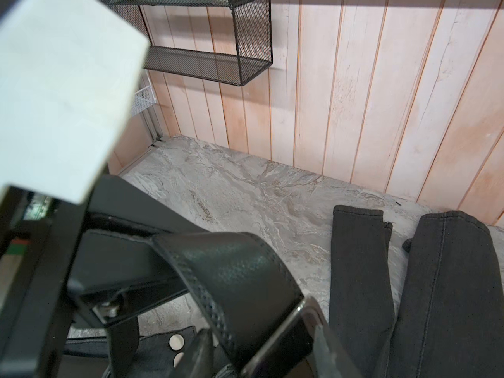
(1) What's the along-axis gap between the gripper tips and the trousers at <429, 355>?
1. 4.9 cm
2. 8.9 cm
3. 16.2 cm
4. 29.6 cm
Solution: 3.
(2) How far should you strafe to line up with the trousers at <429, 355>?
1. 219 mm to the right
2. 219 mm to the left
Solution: 1.
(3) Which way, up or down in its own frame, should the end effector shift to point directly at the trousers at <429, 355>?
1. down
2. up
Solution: 1.
